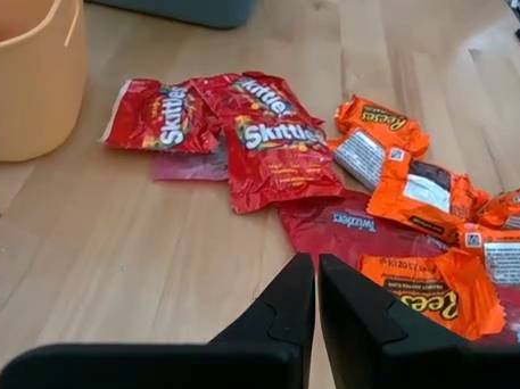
[request] Considering only up and down in the image, which one takes the gripper away from the orange bin seen at (0, 90)?
[reply] down
[request] Compared to the pale pink-mauve packet seen at (176, 166), does the orange bin seen at (0, 90) lie to the left or the right in this wrist-camera image?
[reply] left
[request] Hey, is the red candy packet seen at (329, 223) off to the left of your fingertips? Write 1 for yes and 0 for no.
[reply] 0
[request] Is a 4.6 cm forward movement of the gripper going to overshoot the red candy packet seen at (329, 223) with the fingertips? Write 1 for yes and 0 for no.
[reply] 0
[request] If someone slid the pale pink-mauve packet seen at (176, 166) over to the orange bin seen at (0, 90), would it travel up or down in the frame?
[reply] up
